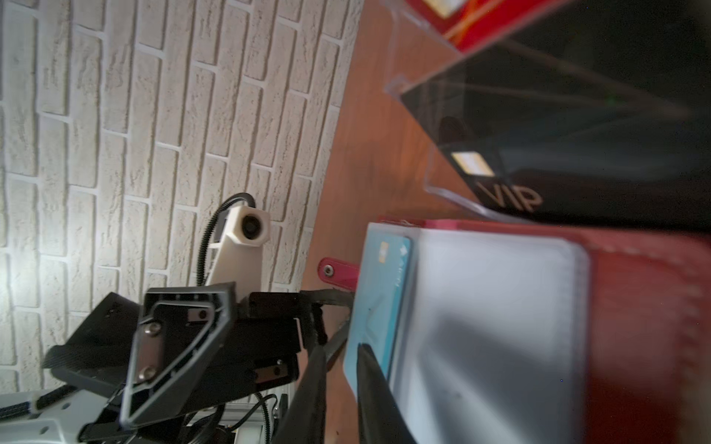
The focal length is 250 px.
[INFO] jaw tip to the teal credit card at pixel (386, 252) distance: 54 mm
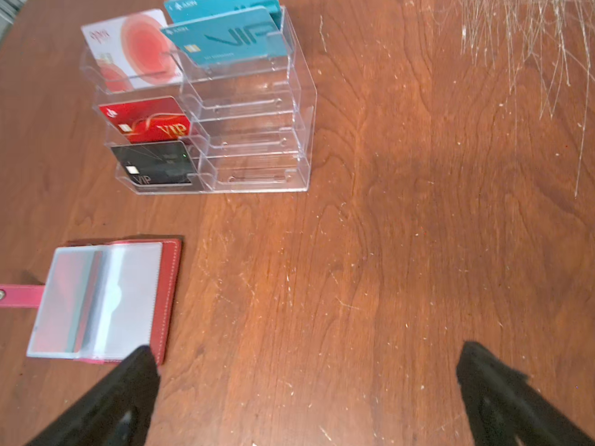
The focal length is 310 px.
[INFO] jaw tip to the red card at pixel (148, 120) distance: 267 mm
